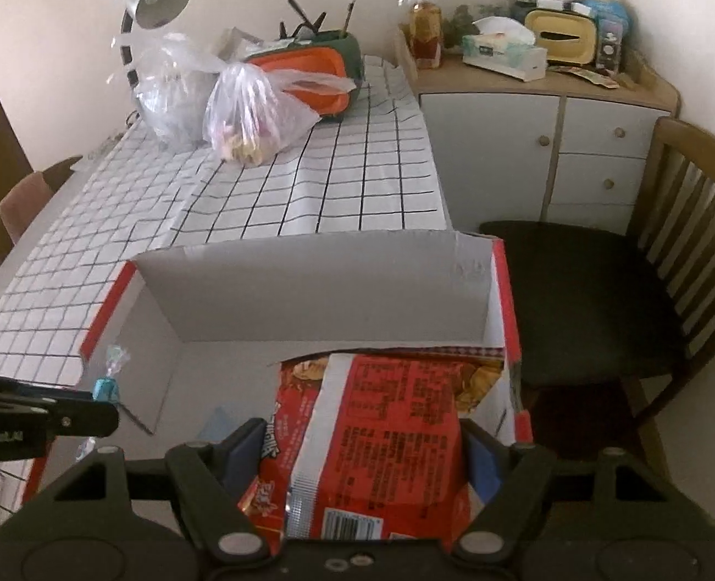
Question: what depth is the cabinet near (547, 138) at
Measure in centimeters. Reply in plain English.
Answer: The estimated depth of the cabinet near (547, 138) from the camera is 72.9 centimeters.

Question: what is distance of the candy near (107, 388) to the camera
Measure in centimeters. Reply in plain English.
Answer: The candy near (107, 388) lies at roughly 18.0 centimeters from the camera.

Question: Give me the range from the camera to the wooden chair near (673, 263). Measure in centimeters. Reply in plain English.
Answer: From the lens, the wooden chair near (673, 263) is about 68.9 centimeters away.

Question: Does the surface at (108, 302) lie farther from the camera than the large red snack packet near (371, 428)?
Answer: yes

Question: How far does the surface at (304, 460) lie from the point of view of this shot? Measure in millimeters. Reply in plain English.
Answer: The camera sees the surface at (304, 460) at a depth of 116 millimeters.

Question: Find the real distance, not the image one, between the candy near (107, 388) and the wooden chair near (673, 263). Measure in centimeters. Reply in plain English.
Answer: The candy near (107, 388) and the wooden chair near (673, 263) sit about 96.1 centimeters from each other.

